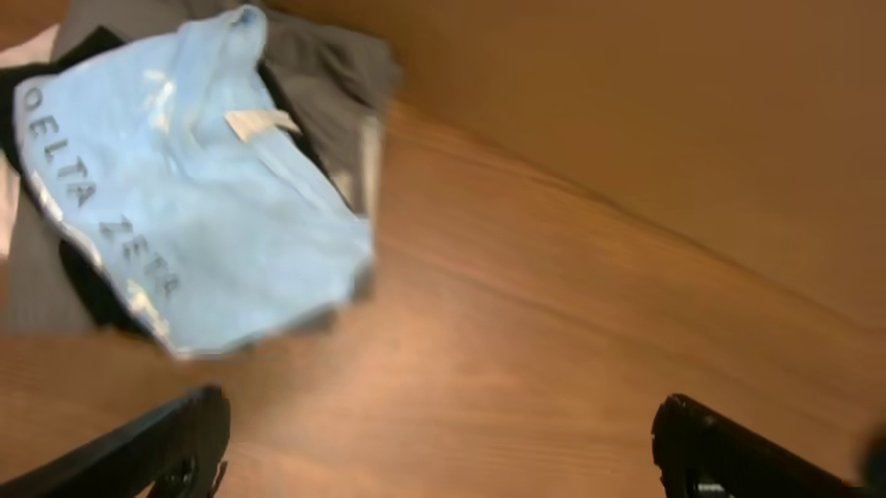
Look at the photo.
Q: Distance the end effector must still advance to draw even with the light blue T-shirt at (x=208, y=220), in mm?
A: 202 mm forward.
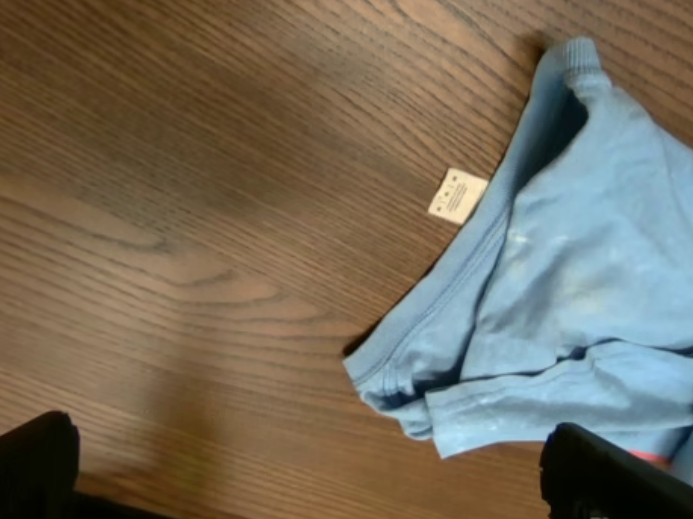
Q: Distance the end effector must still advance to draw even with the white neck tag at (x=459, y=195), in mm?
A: 178 mm forward.
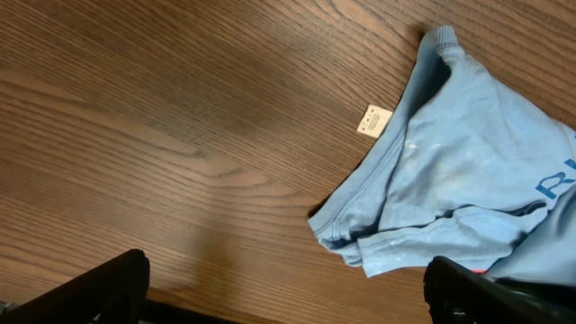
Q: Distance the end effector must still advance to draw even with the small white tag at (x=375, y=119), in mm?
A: 177 mm forward.
